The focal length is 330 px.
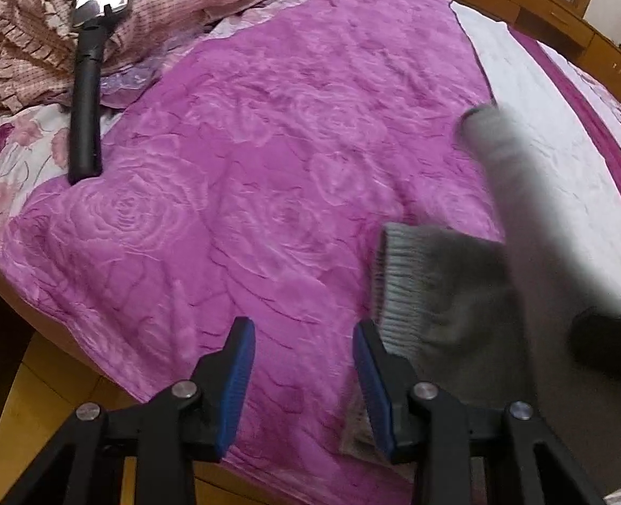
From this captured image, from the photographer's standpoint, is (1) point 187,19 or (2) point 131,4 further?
(1) point 187,19

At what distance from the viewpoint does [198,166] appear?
0.718ft

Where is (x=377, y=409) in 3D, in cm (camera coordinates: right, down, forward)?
(1.8, 4.2, 7.9)

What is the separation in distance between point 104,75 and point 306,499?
408mm

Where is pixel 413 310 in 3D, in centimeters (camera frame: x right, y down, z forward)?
(5.8, 3.3, 17.7)

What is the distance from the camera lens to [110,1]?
0.215 meters

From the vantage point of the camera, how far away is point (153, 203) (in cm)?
18.8

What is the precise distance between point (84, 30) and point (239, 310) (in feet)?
1.011

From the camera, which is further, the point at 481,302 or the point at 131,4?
the point at 131,4

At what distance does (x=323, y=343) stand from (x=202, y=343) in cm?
6.2

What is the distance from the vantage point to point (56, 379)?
18.89 inches

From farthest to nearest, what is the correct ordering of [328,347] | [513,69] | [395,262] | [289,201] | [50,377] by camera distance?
[513,69] > [50,377] > [289,201] > [395,262] > [328,347]

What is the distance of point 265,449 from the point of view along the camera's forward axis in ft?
0.467

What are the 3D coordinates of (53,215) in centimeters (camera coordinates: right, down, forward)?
(-16.9, -2.3, 16.6)

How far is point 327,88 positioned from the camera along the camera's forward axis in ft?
1.078

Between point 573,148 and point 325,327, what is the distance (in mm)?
531

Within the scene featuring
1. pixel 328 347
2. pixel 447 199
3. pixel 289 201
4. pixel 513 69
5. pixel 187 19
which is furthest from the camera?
pixel 513 69

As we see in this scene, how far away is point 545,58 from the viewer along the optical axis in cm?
80.4

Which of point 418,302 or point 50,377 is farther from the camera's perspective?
point 50,377

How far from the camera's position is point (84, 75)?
207 mm

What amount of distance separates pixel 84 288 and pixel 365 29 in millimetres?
571

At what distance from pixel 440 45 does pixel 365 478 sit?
679mm

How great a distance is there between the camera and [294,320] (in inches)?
6.69
